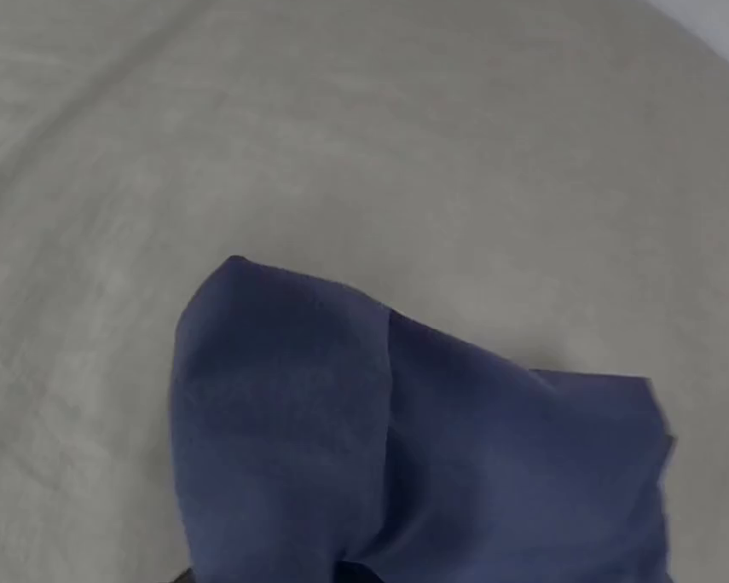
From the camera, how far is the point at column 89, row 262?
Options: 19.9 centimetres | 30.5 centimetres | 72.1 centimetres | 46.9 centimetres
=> 19.9 centimetres
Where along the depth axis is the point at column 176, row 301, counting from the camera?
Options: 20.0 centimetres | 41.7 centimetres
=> 20.0 centimetres
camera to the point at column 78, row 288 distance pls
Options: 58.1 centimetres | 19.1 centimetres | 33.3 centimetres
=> 19.1 centimetres
